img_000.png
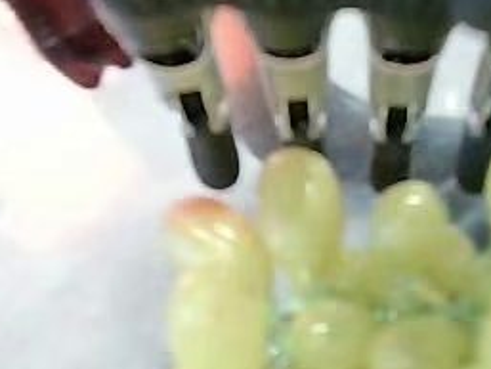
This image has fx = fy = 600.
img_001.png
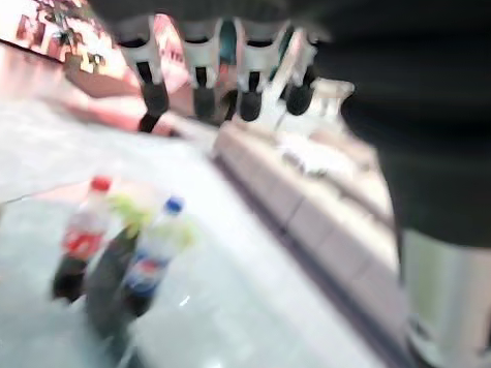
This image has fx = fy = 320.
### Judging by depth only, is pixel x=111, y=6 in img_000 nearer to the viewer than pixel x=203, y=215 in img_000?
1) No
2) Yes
2)

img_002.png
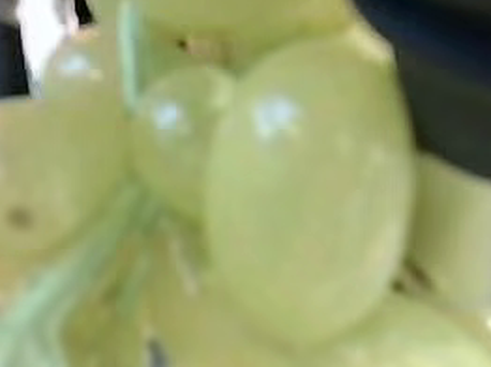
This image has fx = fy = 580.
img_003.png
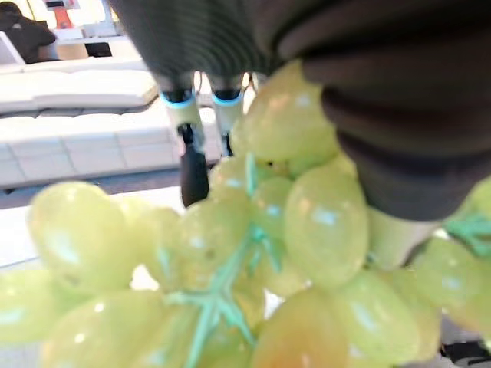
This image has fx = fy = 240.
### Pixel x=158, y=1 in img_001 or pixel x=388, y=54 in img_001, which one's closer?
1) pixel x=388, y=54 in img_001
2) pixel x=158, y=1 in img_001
1)

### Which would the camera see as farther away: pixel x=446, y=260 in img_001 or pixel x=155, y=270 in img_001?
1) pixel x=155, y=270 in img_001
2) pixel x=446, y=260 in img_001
1)

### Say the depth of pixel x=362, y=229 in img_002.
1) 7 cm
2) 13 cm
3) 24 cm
1)

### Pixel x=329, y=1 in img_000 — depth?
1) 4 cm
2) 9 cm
2)

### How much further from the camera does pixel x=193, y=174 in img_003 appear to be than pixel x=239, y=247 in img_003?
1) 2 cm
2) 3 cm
2)

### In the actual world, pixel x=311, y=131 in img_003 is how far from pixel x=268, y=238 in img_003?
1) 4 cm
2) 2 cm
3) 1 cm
1)

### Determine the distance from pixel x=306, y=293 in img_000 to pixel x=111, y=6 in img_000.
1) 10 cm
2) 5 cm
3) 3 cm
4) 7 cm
4)

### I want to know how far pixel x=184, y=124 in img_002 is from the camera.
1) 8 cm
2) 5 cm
1)

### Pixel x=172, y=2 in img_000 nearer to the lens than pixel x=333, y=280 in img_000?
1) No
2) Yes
2)

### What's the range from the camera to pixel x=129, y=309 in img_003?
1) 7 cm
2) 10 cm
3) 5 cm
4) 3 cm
1)

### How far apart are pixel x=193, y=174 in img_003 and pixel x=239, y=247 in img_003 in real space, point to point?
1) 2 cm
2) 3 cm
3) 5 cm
3)

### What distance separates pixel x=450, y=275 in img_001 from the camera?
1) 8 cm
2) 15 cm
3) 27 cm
1)

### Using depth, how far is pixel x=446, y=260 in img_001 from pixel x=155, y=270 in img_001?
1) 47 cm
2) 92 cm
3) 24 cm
1)

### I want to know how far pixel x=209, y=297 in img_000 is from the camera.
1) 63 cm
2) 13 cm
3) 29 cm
2)

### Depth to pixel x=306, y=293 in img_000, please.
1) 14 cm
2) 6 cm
1)

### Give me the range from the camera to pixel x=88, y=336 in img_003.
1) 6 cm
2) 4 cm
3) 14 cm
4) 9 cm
1)

